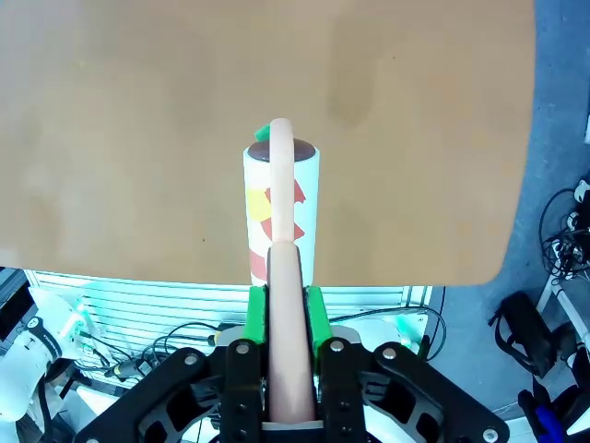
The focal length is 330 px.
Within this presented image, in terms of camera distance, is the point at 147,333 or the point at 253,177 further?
the point at 147,333

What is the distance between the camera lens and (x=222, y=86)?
377mm

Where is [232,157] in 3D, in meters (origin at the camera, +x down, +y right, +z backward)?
(-0.090, -0.082, -0.420)

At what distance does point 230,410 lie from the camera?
0.08m

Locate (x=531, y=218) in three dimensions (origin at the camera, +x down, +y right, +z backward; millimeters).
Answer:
(-40, 1052, -1236)

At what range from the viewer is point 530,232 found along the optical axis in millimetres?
1267

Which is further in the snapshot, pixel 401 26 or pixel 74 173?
pixel 74 173

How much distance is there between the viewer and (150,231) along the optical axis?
0.49m

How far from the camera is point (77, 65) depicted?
0.37 m

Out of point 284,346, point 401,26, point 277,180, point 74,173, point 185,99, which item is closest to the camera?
point 284,346

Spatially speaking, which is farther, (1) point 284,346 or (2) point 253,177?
(2) point 253,177

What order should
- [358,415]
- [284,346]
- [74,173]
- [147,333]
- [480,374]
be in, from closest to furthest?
[358,415]
[284,346]
[74,173]
[147,333]
[480,374]

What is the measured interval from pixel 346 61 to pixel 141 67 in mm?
262

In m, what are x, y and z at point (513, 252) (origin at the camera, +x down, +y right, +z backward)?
(0.117, 1.012, -1.323)

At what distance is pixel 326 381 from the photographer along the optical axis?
9.3 centimetres

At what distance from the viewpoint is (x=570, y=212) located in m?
1.19

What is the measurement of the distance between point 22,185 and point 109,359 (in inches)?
22.97

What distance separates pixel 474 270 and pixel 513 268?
1187 mm

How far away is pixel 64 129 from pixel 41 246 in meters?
0.28

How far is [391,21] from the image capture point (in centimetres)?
31.8

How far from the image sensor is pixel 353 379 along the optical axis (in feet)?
0.30

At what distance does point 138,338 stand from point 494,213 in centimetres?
82.6

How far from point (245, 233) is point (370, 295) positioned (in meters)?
0.25
